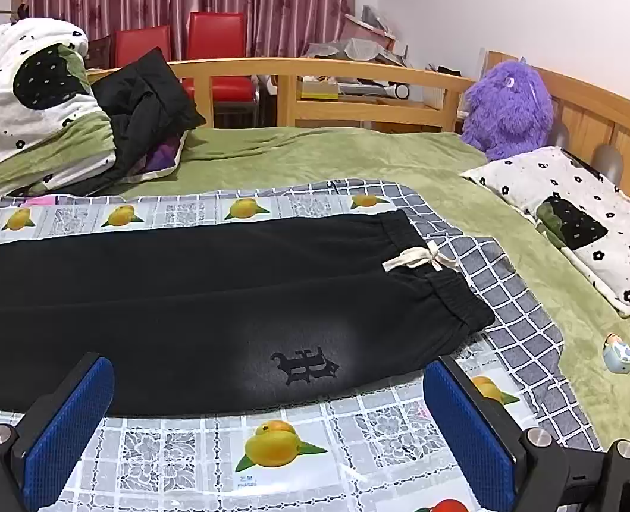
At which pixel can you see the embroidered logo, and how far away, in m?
(305, 364), 0.404 m

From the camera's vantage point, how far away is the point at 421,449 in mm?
328

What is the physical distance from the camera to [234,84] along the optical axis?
5.839 ft

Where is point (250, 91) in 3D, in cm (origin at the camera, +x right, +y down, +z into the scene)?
(-32.5, -86.9, 177.9)

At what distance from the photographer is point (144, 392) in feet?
1.131

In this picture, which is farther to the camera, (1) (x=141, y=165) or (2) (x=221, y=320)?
(1) (x=141, y=165)

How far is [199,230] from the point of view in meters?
0.615

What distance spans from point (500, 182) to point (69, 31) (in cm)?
123.6

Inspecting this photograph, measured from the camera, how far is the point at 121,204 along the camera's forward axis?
67.7 cm

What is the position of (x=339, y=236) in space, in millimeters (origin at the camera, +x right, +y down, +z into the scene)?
(43, -33, 625)

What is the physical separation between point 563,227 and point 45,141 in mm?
1197

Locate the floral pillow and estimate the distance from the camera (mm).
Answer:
[583, 229], 692 mm

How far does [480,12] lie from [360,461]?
5.822 feet

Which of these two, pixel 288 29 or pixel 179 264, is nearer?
pixel 179 264

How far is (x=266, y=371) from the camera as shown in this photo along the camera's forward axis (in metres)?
0.390

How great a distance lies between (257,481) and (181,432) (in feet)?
0.311

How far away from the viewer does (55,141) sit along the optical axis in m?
0.628

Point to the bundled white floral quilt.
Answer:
(6, 116)

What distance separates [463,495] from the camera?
0.281 metres

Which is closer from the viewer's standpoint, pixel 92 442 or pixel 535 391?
pixel 92 442
